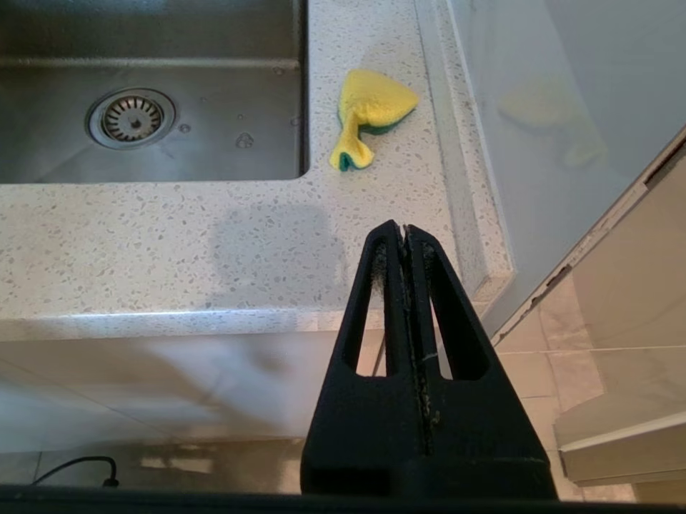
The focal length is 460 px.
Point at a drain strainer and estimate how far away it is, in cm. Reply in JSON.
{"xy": [132, 116], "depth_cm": 63.8}
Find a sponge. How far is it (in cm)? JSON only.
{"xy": [380, 101], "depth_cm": 35.5}
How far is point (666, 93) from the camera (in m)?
0.15
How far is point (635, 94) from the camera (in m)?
0.16
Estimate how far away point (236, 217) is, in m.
0.32
